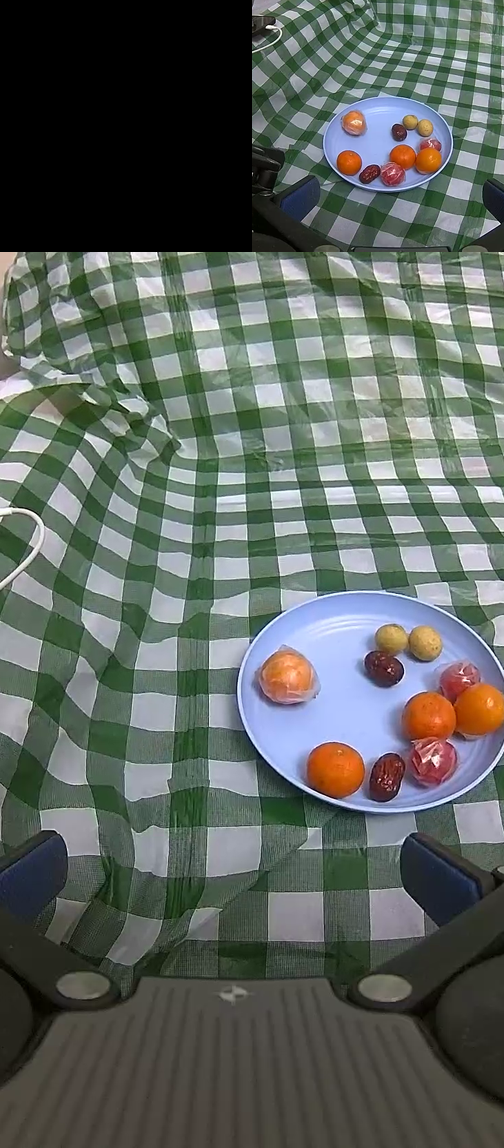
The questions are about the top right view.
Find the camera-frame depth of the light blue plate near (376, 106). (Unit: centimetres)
It's 44.8 centimetres away.
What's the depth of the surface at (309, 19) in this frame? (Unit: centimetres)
50.5 centimetres, roughly.
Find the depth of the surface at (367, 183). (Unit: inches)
13.3 inches, roughly.
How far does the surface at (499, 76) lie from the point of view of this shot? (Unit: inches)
Somewhere near 20.5 inches.
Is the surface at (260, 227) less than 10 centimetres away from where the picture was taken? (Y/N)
Y
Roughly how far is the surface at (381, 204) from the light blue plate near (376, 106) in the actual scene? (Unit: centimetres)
Around 18.9 centimetres.
